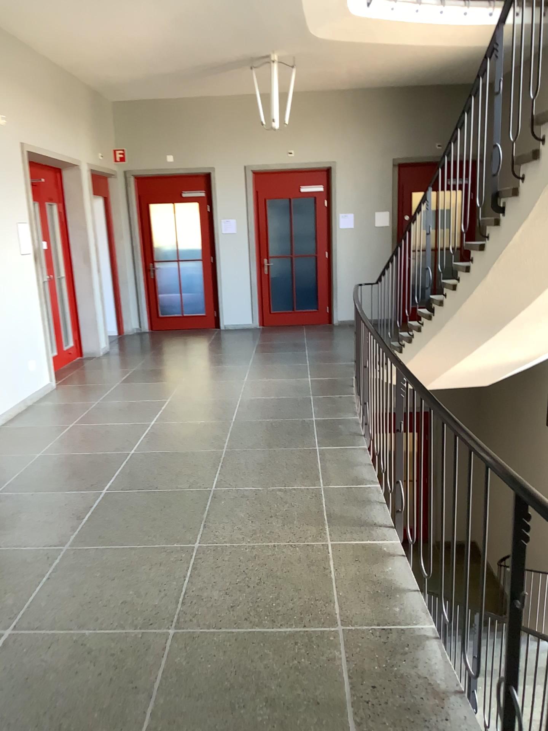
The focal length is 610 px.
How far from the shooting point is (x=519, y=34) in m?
3.15

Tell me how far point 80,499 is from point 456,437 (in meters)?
2.46

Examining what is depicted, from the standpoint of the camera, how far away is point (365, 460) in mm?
4188

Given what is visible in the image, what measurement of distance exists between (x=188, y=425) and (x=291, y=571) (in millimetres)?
2273

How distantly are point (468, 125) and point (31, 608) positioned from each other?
3.87m

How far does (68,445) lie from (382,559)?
8.78 feet

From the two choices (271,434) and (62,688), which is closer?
(62,688)

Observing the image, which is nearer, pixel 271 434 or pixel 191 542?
pixel 191 542

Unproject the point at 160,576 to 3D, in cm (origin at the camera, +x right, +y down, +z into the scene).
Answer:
(-53, 104, 287)

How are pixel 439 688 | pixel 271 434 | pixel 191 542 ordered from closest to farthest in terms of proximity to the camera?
pixel 439 688 → pixel 191 542 → pixel 271 434

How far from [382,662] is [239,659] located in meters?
0.54

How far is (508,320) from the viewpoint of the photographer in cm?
447

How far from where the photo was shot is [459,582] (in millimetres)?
2100

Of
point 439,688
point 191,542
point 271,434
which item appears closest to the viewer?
point 439,688

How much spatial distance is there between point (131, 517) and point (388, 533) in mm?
1444

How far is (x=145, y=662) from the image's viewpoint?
2307mm

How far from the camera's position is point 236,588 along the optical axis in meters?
2.77

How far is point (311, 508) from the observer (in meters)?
3.53

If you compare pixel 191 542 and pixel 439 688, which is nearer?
pixel 439 688

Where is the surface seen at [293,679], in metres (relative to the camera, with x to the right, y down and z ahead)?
(0.08, 1.17, 2.20)

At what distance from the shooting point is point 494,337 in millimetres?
4812

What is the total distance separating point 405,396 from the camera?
2969mm

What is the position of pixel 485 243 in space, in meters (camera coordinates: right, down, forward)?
(1.35, -0.73, 3.84)
